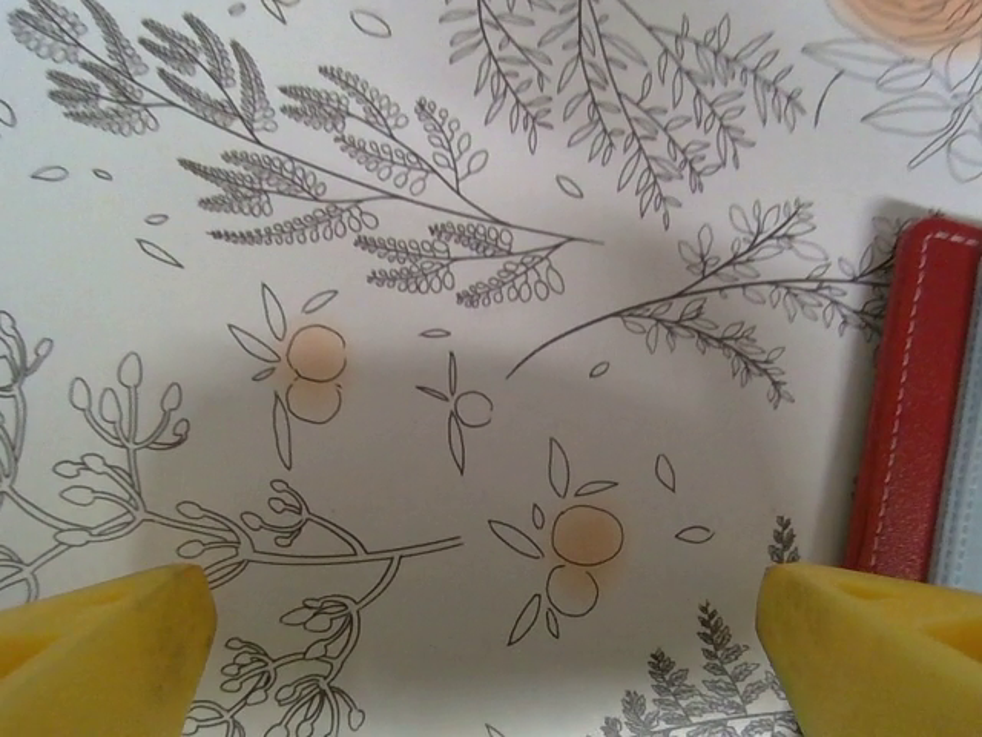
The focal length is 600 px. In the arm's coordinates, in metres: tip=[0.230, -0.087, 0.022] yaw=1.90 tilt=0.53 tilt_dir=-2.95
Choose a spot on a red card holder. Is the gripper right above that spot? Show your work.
Red card holder: at (932, 292)
Going straight down, the gripper lands at: (501, 568)
Gap right in the image ≈ 0.078 m
Gap up in the image ≈ 0.047 m
Image right, in the arm's axes = (cos(yaw), sin(yaw)) = (cos(1.90), sin(1.90)) = (-0.323, 0.946)
Image up, in the arm's axes = (-sin(yaw), cos(yaw)) = (-0.946, -0.323)
Move = gap right * image right + gap up * image up = 0.078 * (-0.323, 0.946) + 0.047 * (-0.946, -0.323) = (-0.070, 0.059) m
Target = tip + move = (0.230, -0.087) + (-0.070, 0.059) = (0.160, -0.028) m
Distance to move = sqrt((-0.070)^2 + 0.059^2) = 0.092 m
Lined up (within 0.02 m)? 0.092 >= 0.02, so no
